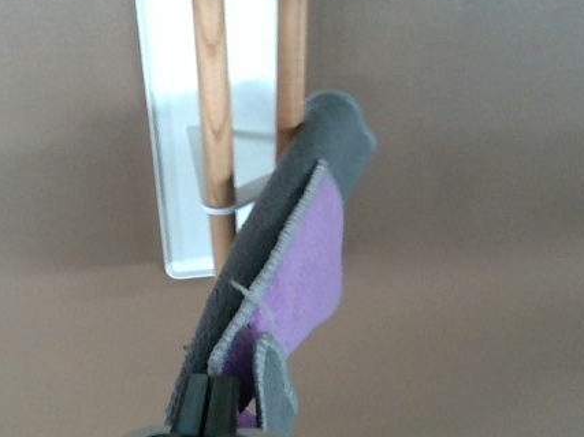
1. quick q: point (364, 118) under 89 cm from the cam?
yes
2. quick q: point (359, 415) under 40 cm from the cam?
no
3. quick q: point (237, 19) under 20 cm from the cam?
no
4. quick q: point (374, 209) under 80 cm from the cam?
yes
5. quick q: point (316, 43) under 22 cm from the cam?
no
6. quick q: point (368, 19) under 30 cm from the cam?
no
